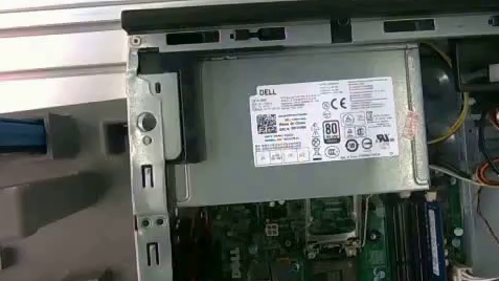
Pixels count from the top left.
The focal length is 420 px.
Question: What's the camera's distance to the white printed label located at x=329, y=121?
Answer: Close to 22.0 centimeters.

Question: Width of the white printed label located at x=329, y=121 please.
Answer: I'd say 4.1 centimeters.

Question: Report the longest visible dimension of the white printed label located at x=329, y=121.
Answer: 7.7 centimeters, roughly.

